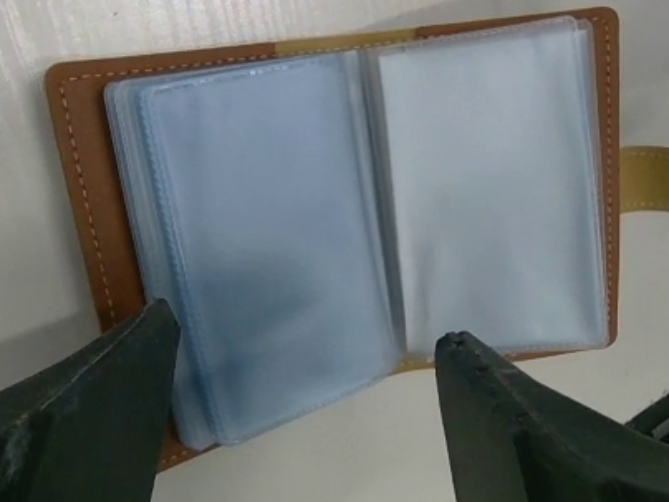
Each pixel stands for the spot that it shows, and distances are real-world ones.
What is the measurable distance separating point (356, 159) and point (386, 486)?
11.3cm

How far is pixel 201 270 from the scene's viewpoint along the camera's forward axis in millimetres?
161

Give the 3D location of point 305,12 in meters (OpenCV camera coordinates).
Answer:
(-0.008, -0.064, 0.175)

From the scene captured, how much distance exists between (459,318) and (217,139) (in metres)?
0.09

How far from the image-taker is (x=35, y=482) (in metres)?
0.08

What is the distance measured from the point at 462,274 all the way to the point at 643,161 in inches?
2.59

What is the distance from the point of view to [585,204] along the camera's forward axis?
0.20 metres

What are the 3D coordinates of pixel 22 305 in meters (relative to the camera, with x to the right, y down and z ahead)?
(-0.074, 0.013, 0.151)

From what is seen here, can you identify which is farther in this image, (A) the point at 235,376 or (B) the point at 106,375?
(A) the point at 235,376

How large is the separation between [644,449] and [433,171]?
4.75 inches

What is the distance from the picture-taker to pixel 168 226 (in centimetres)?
15.5

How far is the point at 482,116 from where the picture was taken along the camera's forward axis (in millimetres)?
191

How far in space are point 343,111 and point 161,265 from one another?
63 mm

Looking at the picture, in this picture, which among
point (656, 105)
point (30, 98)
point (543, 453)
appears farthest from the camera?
point (656, 105)

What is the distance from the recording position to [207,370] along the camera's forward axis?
16.5cm

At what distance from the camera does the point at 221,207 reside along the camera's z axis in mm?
161

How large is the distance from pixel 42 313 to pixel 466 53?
13.3 cm

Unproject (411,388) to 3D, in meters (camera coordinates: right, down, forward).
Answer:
(0.026, 0.046, 0.217)

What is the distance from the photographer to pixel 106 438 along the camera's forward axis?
106 millimetres

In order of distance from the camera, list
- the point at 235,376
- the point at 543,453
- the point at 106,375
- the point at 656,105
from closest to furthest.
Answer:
1. the point at 543,453
2. the point at 106,375
3. the point at 235,376
4. the point at 656,105

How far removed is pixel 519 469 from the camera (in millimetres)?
86

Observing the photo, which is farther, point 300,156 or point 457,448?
point 300,156

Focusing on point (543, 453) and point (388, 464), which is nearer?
point (543, 453)
